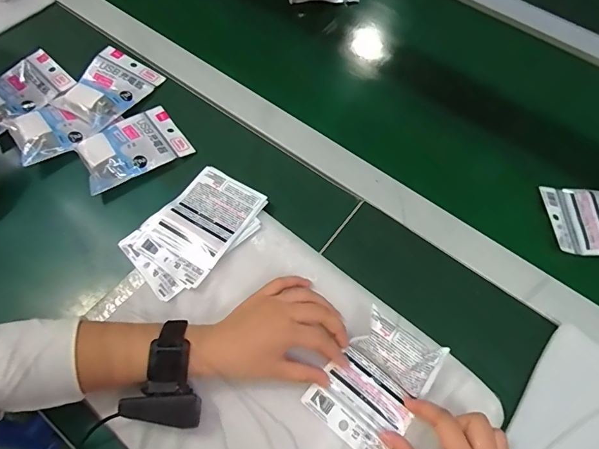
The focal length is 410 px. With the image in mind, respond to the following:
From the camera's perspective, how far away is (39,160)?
1.756ft

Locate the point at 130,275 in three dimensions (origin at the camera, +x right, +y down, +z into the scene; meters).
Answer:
(-0.192, 0.058, 0.475)

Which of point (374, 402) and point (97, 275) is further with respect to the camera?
point (97, 275)

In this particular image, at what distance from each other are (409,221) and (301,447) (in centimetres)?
28.4

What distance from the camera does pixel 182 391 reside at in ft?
1.281

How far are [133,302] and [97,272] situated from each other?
0.385ft

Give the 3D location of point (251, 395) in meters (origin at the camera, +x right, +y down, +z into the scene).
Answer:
(-0.048, 0.172, 0.417)

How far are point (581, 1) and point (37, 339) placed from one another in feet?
3.129

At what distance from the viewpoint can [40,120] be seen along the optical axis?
0.558 metres

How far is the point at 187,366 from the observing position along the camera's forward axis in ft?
1.272

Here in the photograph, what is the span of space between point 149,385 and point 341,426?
188mm

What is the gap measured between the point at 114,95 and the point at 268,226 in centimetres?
29.2

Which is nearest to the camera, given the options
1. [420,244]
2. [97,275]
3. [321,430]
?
[321,430]

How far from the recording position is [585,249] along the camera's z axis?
0.489m

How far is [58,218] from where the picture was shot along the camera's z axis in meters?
0.517

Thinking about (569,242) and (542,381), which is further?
(569,242)

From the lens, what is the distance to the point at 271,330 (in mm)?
391

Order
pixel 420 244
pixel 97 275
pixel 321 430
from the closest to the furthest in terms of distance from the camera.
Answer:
pixel 321 430
pixel 420 244
pixel 97 275

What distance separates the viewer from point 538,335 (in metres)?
0.434

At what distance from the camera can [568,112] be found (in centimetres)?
71.8

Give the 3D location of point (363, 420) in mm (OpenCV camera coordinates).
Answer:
(65, 194, 407)

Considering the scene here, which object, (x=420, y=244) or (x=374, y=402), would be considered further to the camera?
(x=420, y=244)

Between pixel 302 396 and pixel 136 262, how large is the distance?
0.788 feet
